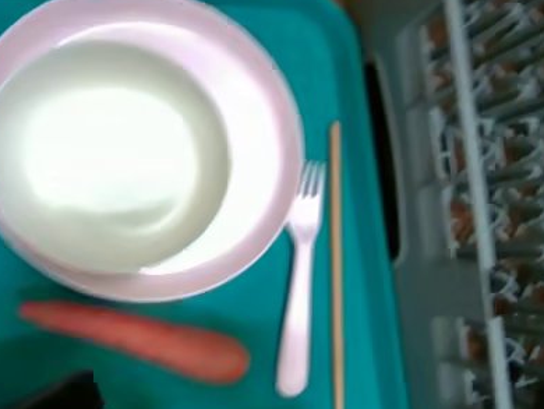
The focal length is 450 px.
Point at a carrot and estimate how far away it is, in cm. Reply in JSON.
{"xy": [200, 352], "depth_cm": 26.4}
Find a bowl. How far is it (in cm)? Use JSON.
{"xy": [147, 17], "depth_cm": 27.0}
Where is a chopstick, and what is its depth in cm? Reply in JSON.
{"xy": [336, 126], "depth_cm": 33.1}
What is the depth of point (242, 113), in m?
0.300
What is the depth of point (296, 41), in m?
0.325
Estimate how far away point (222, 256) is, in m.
0.285
